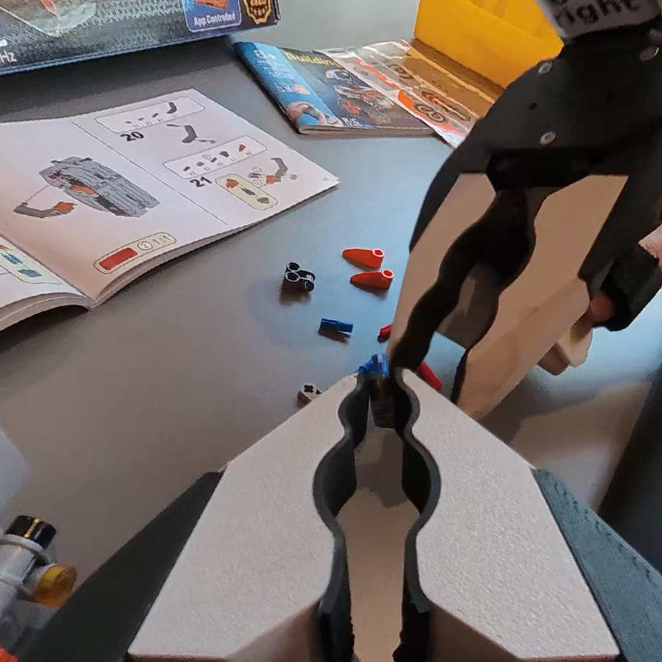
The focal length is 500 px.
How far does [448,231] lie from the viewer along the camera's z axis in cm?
20.5

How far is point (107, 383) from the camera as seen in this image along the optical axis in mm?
205

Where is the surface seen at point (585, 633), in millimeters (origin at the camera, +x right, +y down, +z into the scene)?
(34, 40, 57)

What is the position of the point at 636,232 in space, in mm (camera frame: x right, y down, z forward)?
(98, -29, 158)

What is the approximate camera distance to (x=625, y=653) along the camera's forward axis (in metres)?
0.054

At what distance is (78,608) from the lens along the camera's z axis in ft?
0.225

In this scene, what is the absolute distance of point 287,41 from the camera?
50.1 centimetres

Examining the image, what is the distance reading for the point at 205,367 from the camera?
0.721 ft

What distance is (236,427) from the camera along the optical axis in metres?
0.201

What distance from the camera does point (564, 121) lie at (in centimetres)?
19.5

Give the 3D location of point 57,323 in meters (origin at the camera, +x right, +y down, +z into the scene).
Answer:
(-0.111, 0.001, 0.223)

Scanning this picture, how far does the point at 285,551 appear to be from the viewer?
2.95 inches
